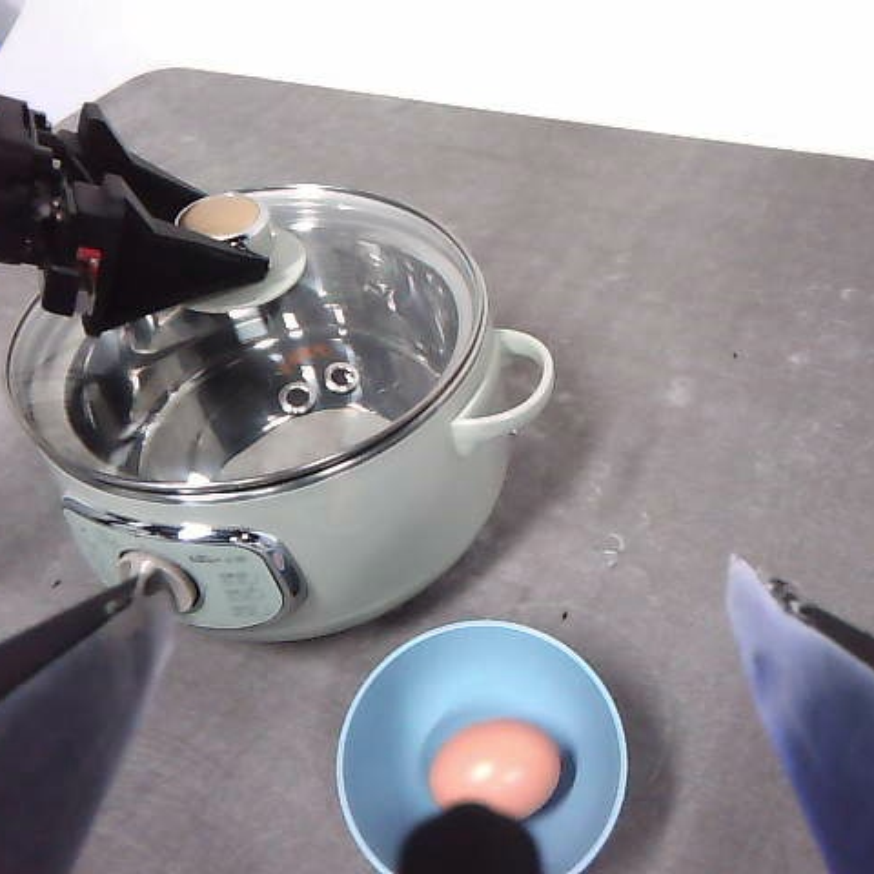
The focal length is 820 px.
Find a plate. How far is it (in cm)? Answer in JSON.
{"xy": [379, 731], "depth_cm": 37.0}
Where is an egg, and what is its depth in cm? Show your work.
Position in the image: (494, 763)
Edges: (435, 757), (559, 775)
Size in pixels = √((559 - 435)² + (775 - 757)²) = 125 px
Real size ≈ 5.5 cm
Distance from the camera = focal length · real size / size in pixels = 820 · 5.5 / 125 = 36.1 cm
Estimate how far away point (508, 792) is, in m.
0.350
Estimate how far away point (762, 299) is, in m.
0.609
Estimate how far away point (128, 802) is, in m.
0.396
